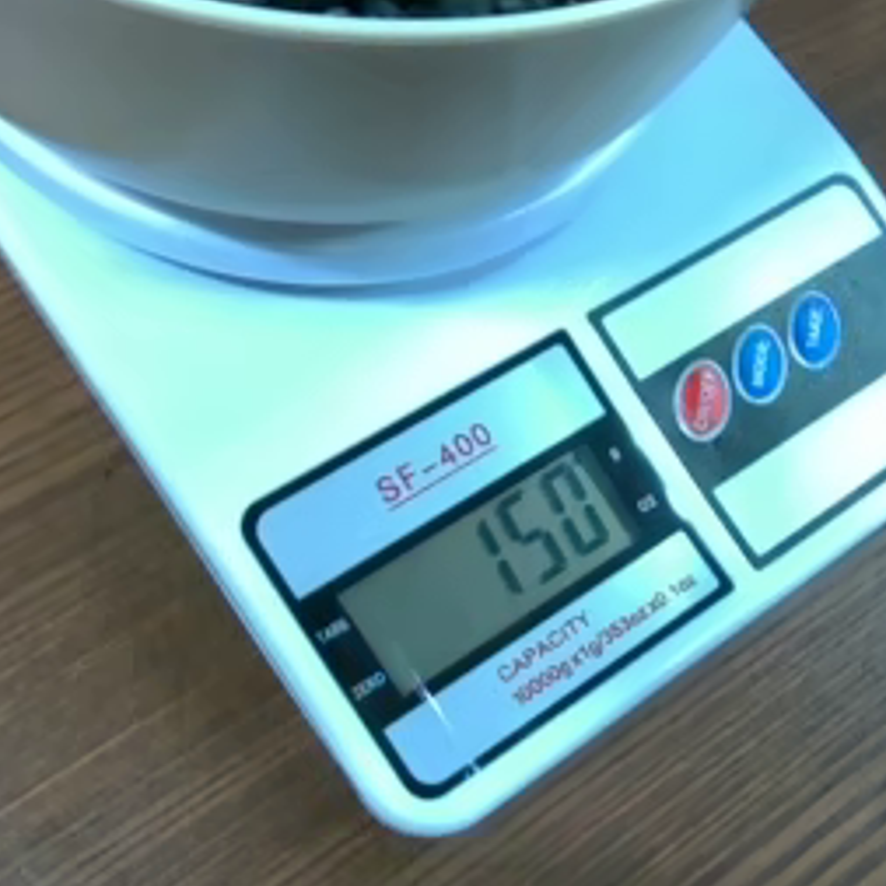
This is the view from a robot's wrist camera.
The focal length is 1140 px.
The span of the display along its longest direction is 5 centimeters.
The real-world width of the display is close to 2 centimeters.
